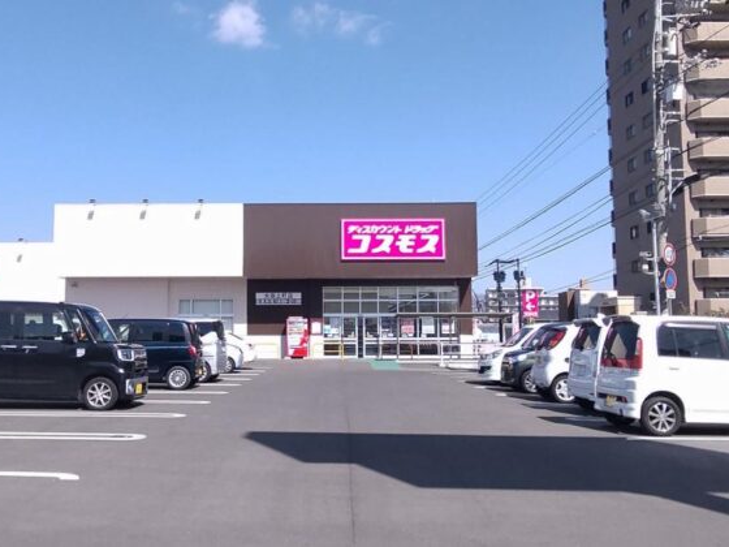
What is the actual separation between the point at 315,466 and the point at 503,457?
231 cm

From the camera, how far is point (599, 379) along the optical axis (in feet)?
42.0

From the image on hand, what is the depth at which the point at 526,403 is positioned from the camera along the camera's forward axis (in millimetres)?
16886

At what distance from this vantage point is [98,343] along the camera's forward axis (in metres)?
14.0

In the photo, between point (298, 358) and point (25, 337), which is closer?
point (25, 337)

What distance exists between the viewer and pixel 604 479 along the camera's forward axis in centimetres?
849

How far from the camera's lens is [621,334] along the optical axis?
12.5 m

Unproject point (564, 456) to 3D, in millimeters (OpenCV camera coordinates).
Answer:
(2405, 2210, 9964)

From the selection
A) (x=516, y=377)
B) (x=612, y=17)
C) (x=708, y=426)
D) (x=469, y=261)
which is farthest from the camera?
(x=612, y=17)

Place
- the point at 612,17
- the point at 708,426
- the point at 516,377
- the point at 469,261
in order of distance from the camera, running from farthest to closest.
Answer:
1. the point at 612,17
2. the point at 469,261
3. the point at 516,377
4. the point at 708,426

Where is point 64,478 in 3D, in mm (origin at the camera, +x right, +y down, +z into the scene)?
(-3029, 2071, 8045)

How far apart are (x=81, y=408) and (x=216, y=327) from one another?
29.5 ft

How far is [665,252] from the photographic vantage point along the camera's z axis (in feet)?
66.6

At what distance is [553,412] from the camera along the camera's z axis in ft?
49.7

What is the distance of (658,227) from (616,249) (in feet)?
140

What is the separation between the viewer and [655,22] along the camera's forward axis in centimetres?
2206

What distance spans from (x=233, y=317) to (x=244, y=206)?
5.30 meters

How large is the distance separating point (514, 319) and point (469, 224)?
9.74 metres

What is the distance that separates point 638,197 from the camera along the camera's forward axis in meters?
58.0

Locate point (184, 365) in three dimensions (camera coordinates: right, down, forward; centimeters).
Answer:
(-423, 215, 1885)

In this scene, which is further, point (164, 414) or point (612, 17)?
point (612, 17)

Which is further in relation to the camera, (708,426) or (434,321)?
(434,321)

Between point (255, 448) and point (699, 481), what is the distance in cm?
506
